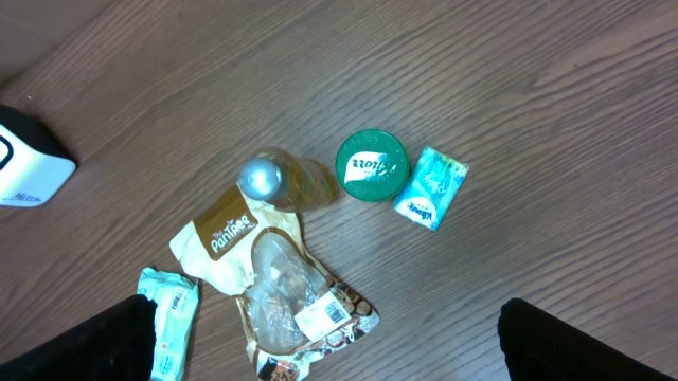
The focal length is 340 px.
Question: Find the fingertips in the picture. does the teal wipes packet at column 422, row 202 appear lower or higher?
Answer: higher

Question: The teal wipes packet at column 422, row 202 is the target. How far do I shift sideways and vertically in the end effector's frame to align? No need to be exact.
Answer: 86 mm to the right, then 88 mm down

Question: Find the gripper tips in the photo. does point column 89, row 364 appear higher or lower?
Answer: lower

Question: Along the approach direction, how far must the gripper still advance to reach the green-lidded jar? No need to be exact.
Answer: approx. 209 mm

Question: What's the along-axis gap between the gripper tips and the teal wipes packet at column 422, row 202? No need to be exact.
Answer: approx. 243 mm

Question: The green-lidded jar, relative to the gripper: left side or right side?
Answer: right

